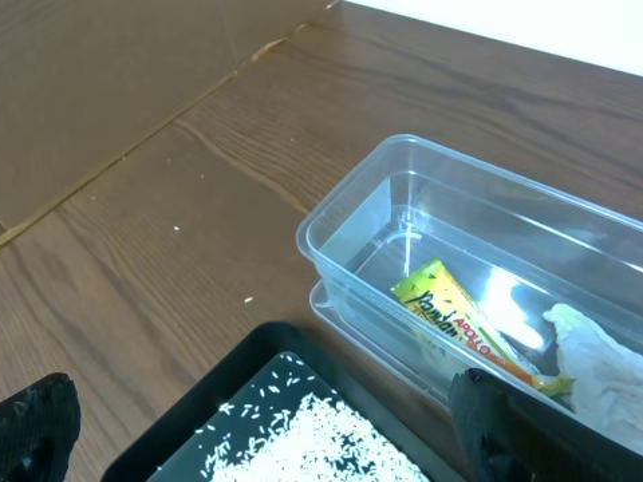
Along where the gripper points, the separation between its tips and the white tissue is 12.8cm.
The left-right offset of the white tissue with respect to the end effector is 22.7cm to the right.
